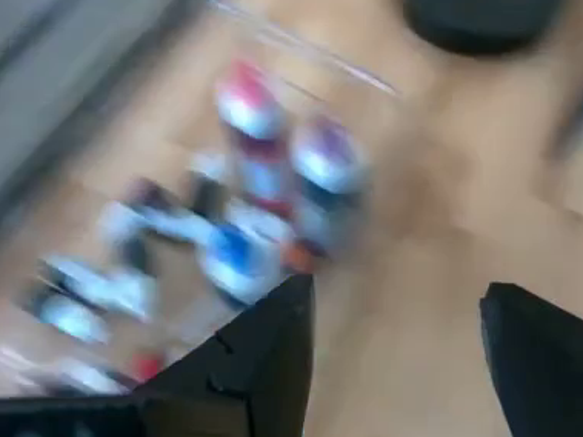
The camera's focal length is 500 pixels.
Next: point <323, 116> or point <460, 306>, which is closer to the camera? Point <460, 306>
Next: point <313, 413> or point <57, 302>, which is closer to the camera? Point <313, 413>
Next: point <293, 97> or point <42, 357>, which is closer to the camera? Point <42, 357>
What distance is there between point <57, 302> and point <293, 97>? Approximately 9 in
What is the distance between the camera and point <249, 177>? Approximately 12 in
Straight-line distance, point <460, 306> to point <323, 116>? Approximately 7 in
